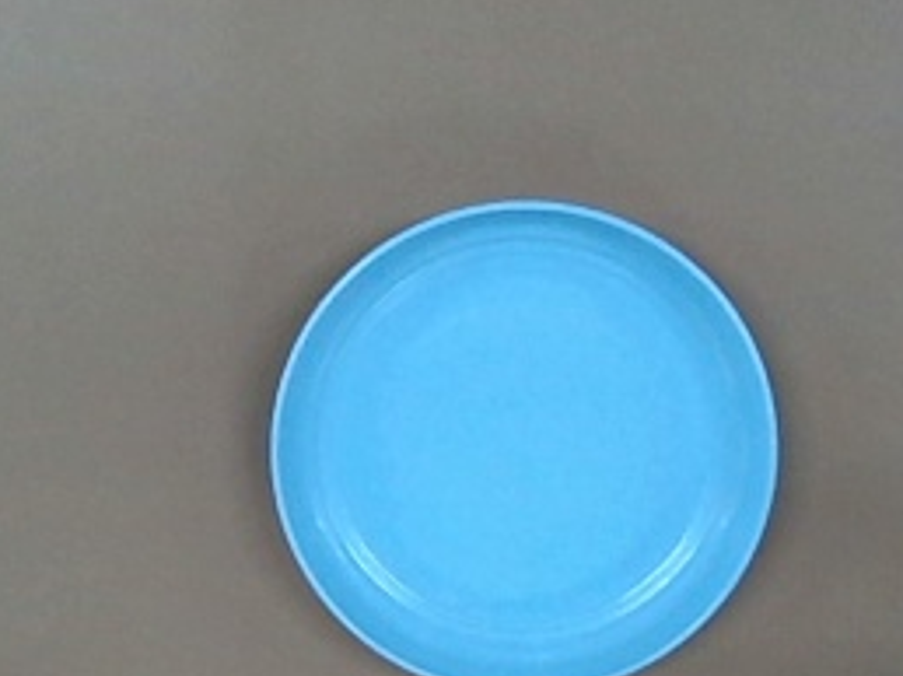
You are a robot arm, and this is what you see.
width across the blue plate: 7.8 inches
